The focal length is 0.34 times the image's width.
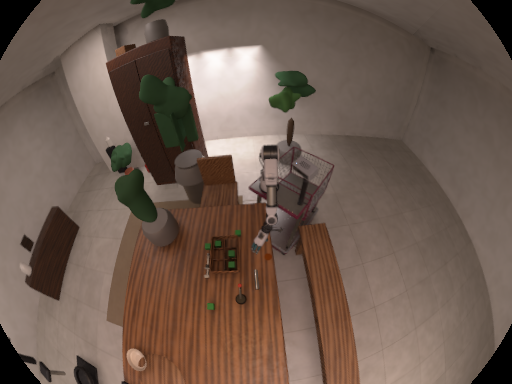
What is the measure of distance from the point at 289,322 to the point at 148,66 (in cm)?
320.8

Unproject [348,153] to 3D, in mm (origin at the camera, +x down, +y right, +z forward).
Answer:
(-821, 1972, 3279)

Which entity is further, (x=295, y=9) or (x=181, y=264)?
(x=295, y=9)

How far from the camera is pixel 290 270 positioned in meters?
1.83

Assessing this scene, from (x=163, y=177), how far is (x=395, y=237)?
3.84 metres

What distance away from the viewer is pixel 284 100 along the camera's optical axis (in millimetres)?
1928

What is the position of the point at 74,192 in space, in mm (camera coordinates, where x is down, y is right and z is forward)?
(13, -4674, 2705)

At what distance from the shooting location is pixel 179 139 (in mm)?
1687

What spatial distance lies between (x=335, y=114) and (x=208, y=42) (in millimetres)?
3006

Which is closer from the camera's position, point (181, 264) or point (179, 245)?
point (181, 264)

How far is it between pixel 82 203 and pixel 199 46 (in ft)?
13.55

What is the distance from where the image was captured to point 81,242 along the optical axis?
1.95 meters

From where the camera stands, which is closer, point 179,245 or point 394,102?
point 179,245

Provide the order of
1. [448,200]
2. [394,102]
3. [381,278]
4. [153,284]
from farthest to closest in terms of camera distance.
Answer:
[394,102] → [448,200] → [381,278] → [153,284]

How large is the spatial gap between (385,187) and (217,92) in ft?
11.98

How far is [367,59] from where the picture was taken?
2307 mm

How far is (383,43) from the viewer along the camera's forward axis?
6.359ft

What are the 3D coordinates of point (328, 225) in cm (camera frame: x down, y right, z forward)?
(45.7, 98.9, 219.8)

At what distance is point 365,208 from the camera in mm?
2343

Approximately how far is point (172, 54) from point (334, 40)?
282.4cm

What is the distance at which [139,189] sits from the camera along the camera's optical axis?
36.38 inches

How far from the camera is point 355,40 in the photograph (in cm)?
203.8

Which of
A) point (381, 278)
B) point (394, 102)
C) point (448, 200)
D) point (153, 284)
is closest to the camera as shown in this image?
point (153, 284)
